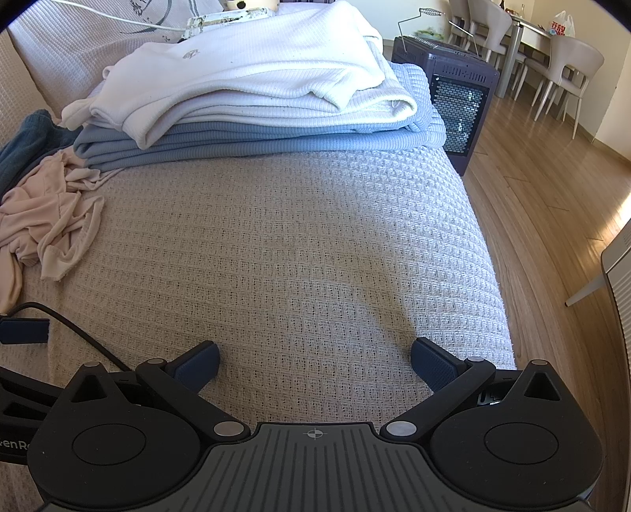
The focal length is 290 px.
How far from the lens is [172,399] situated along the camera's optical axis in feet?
0.214

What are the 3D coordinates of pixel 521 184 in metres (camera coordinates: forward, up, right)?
(0.944, 0.351, 0.824)

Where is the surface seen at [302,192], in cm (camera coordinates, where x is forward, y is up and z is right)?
(19.5, 5.4, -1.0)

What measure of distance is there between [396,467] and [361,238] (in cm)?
14.4

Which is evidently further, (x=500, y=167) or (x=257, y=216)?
(x=500, y=167)

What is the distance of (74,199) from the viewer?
0.184 meters

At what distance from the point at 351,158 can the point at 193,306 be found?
15.4 cm

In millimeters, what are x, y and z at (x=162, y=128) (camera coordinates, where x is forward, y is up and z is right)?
(179, 106, -114)

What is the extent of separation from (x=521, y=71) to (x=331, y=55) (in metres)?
2.630

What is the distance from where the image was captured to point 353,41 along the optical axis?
188 millimetres

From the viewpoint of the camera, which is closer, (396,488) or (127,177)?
(396,488)

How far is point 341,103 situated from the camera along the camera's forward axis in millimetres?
172

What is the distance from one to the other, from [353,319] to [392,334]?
0.073 ft

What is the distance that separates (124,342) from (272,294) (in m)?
0.098

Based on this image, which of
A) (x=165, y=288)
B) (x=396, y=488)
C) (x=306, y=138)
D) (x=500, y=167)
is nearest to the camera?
(x=396, y=488)

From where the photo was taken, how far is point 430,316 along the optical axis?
155 mm

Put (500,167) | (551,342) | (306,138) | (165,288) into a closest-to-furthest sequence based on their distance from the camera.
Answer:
(165,288) → (306,138) → (551,342) → (500,167)

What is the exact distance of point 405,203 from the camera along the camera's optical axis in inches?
7.67

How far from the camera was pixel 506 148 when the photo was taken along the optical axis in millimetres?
1125

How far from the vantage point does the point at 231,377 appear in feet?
0.452

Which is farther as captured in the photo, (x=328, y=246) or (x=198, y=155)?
(x=198, y=155)

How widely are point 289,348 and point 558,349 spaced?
74.7 centimetres

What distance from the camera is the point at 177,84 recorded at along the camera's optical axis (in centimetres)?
19.0
